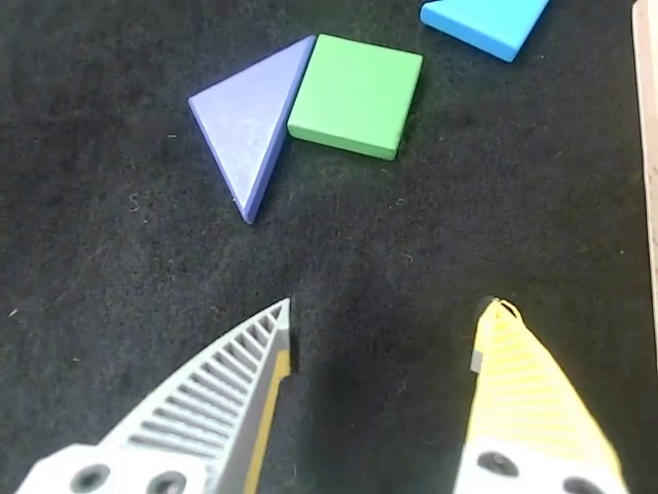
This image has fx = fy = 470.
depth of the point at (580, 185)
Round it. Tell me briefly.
Approximately 15 centimetres.
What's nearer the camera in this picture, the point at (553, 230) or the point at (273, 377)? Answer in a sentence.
The point at (273, 377) is closer.
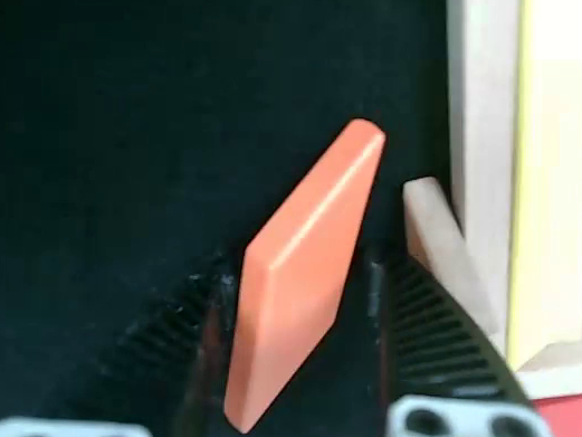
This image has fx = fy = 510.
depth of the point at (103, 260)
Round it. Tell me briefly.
Approximately 12 centimetres.
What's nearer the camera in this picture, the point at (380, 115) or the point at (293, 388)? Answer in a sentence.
The point at (380, 115) is closer.
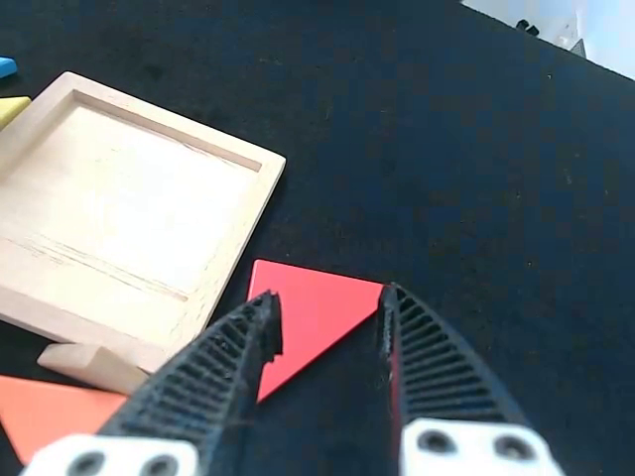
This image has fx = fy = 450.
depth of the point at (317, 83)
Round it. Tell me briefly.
Approximately 27 centimetres.
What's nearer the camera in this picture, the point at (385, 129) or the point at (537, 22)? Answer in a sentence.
The point at (385, 129) is closer.
